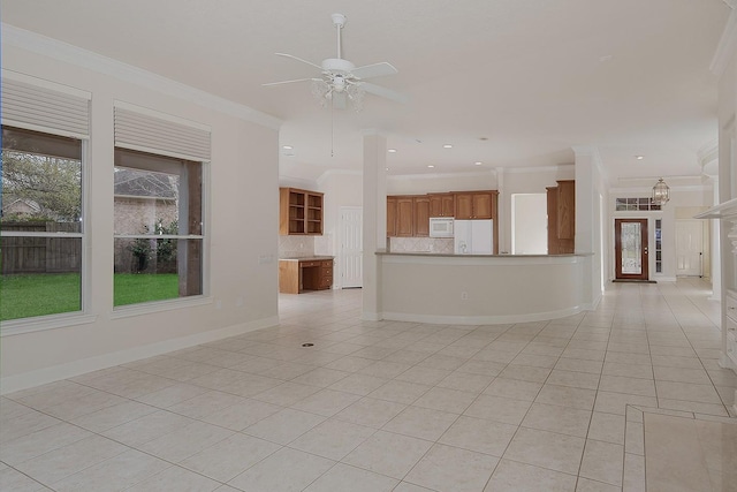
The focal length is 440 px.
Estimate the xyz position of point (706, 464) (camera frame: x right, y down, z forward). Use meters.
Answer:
(1.23, 0.80, 1.61)

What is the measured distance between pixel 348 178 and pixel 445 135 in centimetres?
428

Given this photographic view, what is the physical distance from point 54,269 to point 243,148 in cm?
260

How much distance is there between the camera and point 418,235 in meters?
10.8

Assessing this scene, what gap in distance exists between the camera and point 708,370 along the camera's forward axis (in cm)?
409

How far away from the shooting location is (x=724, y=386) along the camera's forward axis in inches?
142

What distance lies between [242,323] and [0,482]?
352 centimetres

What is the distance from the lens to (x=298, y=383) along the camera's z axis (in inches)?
146

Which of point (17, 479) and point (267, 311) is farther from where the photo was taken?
point (267, 311)

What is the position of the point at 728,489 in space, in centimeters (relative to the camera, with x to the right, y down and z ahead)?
(115, 77, 141)

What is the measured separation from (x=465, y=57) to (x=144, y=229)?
144 inches

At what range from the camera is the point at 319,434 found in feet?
8.89

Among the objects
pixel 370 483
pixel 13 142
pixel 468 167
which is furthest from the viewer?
pixel 468 167

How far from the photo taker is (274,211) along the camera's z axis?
20.4ft

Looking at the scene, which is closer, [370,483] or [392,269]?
[370,483]

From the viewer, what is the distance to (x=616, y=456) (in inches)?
95.7

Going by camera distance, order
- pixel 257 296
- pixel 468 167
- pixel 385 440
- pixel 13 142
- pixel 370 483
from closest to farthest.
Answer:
pixel 370 483 < pixel 385 440 < pixel 13 142 < pixel 257 296 < pixel 468 167

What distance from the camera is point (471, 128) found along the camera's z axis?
6.53 metres

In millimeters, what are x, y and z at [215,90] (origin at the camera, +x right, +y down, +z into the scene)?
(-1720, -1753, 4984)

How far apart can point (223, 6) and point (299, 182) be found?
23.8 ft

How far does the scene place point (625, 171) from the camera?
10.2m

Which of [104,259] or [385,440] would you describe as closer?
[385,440]

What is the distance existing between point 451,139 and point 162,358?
5310 mm
